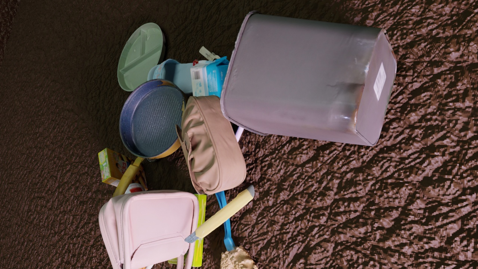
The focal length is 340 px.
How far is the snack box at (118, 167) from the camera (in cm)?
89.4
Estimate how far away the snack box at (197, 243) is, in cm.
78.1
